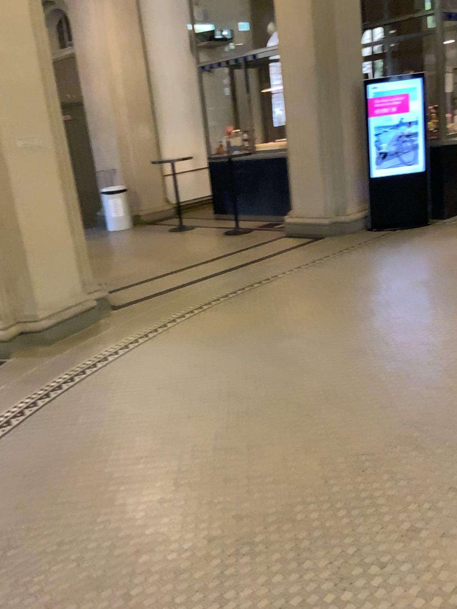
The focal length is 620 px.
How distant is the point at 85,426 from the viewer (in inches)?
137

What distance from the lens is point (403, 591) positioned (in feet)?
6.73

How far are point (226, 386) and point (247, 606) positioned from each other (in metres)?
1.79

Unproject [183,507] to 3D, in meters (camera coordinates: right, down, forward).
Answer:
(-0.19, 0.86, 2.63)

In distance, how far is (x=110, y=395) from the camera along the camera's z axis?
3.86m

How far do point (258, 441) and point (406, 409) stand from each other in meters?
0.80

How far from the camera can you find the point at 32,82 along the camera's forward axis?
4744 millimetres

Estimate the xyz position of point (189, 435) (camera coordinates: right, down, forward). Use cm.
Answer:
(-21, 69, 324)

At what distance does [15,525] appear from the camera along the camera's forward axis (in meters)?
2.66

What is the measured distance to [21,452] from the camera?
3268 mm

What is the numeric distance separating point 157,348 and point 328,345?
1245mm

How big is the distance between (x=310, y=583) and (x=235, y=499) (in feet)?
1.93

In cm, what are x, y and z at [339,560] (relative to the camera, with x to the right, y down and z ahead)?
(40, 91, 223)

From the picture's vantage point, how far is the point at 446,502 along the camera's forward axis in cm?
246

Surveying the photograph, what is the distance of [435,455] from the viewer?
9.13 feet

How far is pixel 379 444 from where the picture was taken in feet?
9.64

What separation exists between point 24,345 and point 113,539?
275 centimetres
